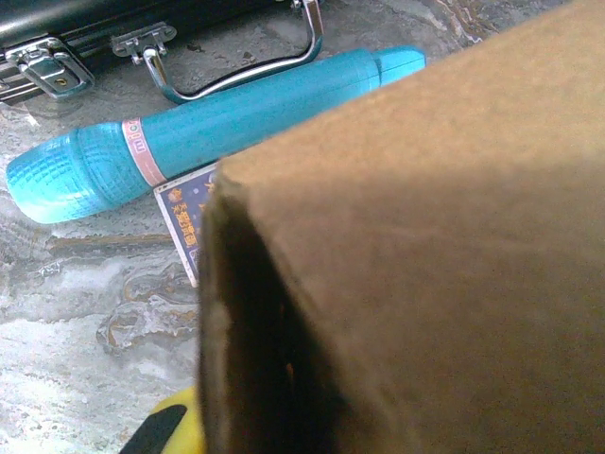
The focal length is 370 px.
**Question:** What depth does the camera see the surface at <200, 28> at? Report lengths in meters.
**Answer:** Its depth is about 0.219 meters.

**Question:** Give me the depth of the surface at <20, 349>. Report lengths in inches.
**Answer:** That's 8.2 inches.

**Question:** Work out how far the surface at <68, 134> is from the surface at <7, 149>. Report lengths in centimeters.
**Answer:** approx 7.2 centimeters

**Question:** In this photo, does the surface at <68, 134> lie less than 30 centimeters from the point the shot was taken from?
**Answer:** yes

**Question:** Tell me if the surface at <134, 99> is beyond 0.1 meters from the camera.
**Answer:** yes

